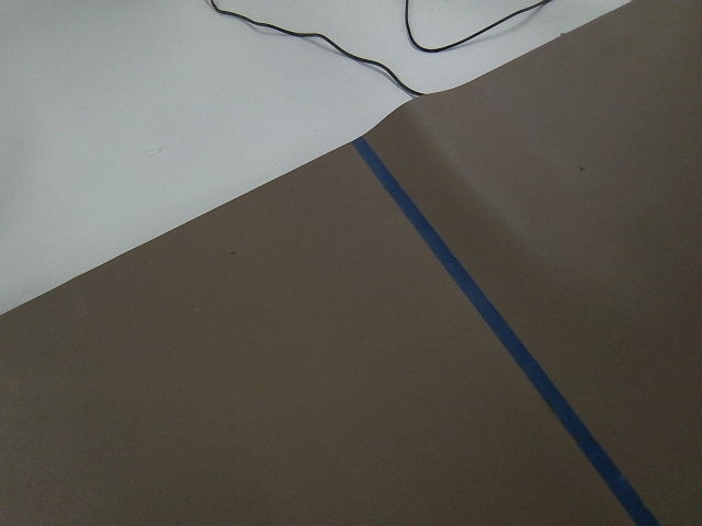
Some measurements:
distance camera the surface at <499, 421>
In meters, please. 0.287
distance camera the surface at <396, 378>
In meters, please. 0.306
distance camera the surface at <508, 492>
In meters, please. 0.270
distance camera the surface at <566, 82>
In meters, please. 0.401
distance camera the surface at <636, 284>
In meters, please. 0.315
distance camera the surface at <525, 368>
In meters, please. 0.299
